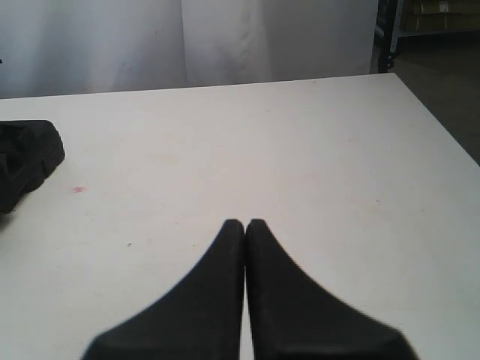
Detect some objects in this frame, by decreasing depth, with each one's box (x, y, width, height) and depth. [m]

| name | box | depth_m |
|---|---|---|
| cardboard box | [404, 14, 76, 18] | 2.590 |
| metal shelf rack | [376, 0, 84, 73] | 0.841 |
| black plastic object | [0, 120, 65, 93] | 0.430 |

